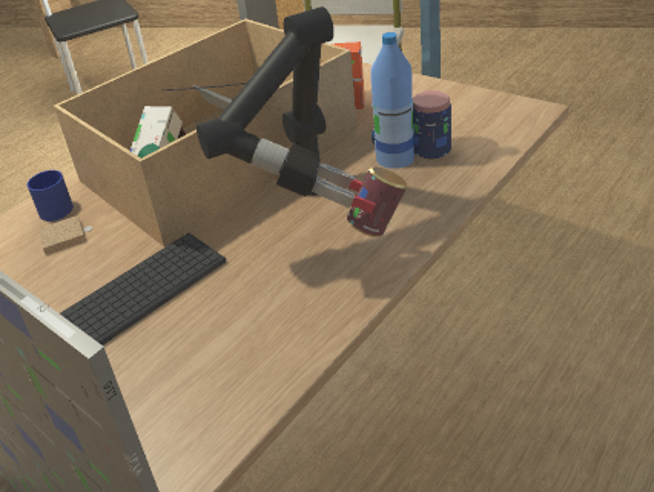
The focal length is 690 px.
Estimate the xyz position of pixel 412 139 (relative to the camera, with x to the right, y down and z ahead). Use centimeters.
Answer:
(19.2, -24.5, 158.0)

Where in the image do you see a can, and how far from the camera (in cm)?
[383, 199], 123.8 cm

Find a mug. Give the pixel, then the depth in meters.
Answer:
[49, 199], 1.525 meters

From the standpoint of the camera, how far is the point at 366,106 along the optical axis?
1.839m

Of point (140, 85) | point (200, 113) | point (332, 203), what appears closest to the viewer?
point (332, 203)

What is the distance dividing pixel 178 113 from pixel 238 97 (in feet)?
2.077

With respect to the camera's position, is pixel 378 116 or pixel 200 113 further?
pixel 200 113

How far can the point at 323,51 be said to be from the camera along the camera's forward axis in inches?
65.78

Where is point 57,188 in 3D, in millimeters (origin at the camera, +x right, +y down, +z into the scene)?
(-622, -131, 1526)

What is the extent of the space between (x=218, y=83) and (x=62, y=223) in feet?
2.010

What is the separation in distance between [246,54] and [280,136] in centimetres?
45.1

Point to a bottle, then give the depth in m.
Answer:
[392, 105], 1.498 m

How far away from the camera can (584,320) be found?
7.111 ft

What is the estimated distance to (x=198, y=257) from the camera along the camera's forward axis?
4.569 ft

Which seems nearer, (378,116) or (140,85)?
(378,116)

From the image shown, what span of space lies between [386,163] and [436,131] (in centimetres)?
13.4

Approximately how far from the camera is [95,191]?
1625mm

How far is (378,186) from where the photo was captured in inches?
48.52

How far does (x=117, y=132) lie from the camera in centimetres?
169.5

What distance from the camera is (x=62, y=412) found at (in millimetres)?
936

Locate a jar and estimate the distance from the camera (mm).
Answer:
[432, 123], 1553 mm
